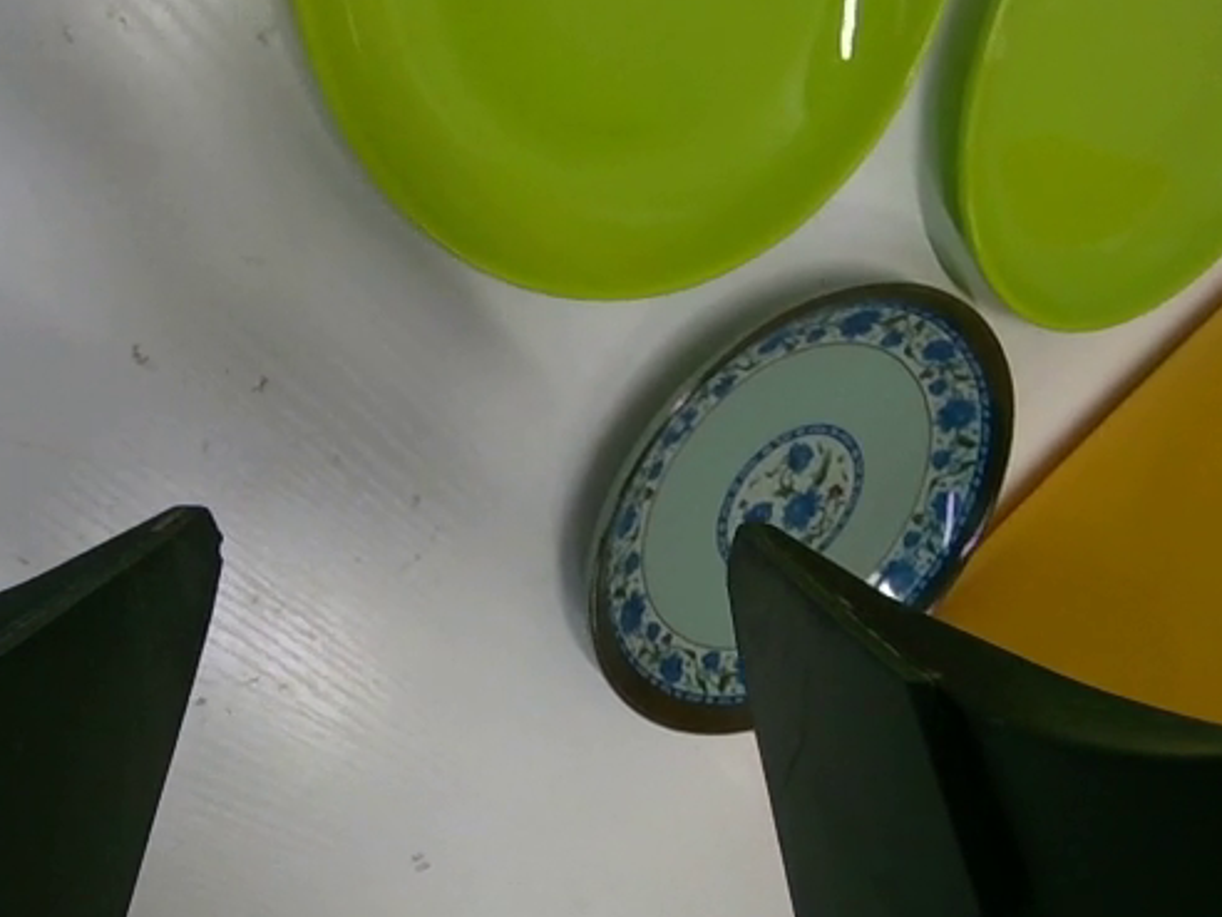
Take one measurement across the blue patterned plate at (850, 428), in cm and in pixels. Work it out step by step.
Real span ~ 14.6 cm
Edge pixels: (595, 634), (1005, 358)
Span in pixels = sqrt((1005 - 595)**2 + (634 - 358)**2) = 494 px
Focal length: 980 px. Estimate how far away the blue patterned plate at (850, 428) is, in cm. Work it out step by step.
Depth = focal length * real span / span in pixels = 980 * 14.6 / 494 = 29.0 cm
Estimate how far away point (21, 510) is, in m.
0.203
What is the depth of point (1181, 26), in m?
0.269
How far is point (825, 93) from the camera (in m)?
0.227
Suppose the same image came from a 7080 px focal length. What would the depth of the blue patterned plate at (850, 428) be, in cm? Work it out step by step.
Depth = focal length * real span / span in pixels = 7080 * 14.6 / 494 = 209.2 cm
